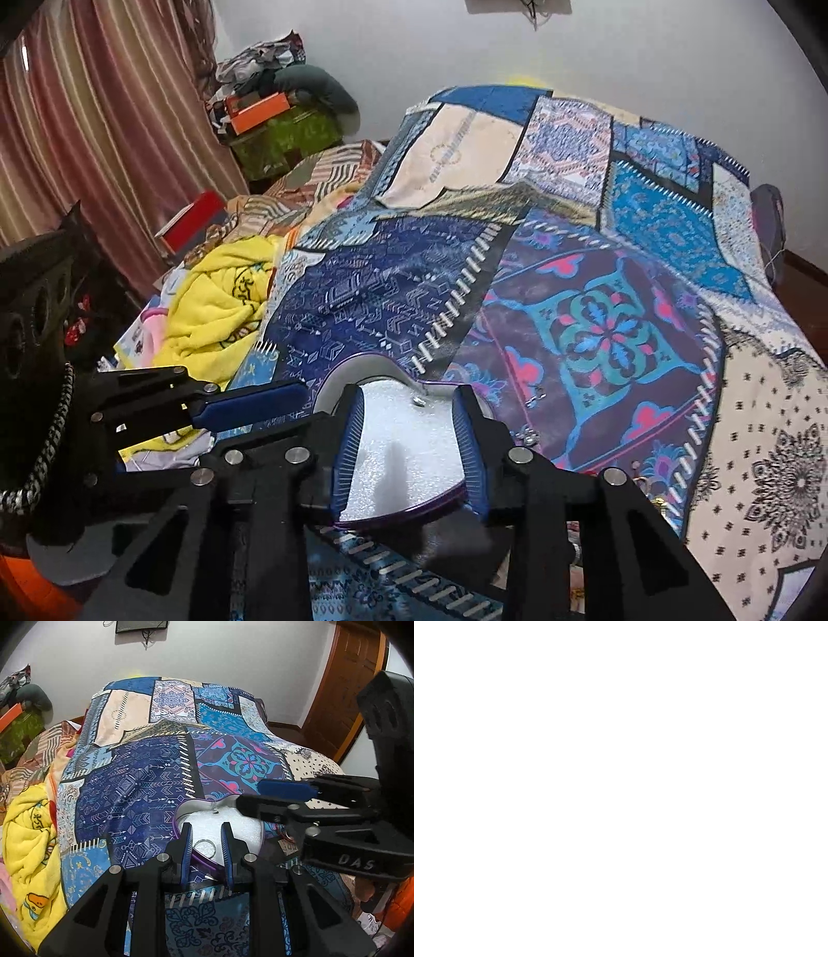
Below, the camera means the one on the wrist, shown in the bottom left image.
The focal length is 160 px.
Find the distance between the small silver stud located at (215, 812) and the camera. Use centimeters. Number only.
18.3
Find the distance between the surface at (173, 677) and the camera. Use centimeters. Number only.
110.9
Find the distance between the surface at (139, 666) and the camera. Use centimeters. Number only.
91.9
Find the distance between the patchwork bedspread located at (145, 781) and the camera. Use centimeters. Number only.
21.0
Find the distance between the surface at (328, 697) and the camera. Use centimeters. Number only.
127.6
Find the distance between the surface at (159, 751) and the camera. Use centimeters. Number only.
24.0
